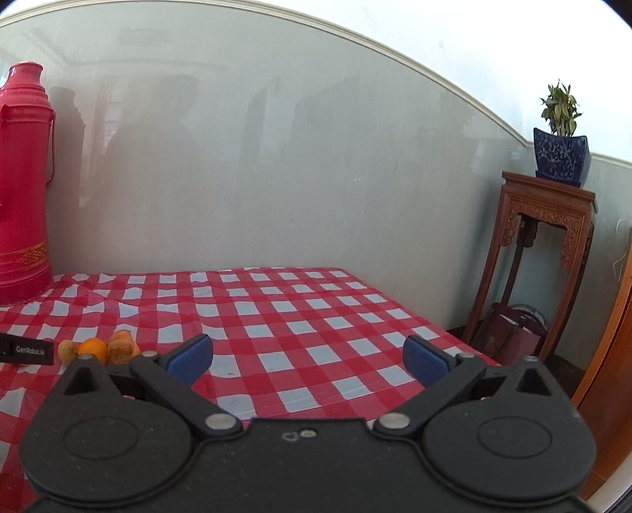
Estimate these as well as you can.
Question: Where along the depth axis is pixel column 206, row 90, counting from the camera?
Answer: approx. 42.5 cm

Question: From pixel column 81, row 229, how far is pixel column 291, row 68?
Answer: approx. 48.8 cm

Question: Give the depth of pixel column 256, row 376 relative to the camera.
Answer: approx. 26.2 cm

